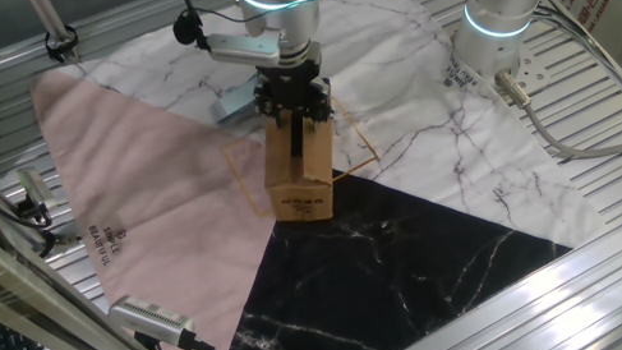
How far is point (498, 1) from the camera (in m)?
1.016
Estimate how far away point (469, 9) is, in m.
1.087
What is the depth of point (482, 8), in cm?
104.9
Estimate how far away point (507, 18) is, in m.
1.044
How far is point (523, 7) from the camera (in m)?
1.024
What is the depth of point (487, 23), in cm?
106.8
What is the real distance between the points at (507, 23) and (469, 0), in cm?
8.3
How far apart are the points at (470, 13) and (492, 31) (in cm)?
5.2
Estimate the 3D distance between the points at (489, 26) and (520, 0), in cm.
7.8
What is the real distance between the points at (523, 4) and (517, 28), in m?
0.068
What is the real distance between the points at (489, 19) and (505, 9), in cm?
3.8
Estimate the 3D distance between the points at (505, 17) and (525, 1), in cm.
4.4
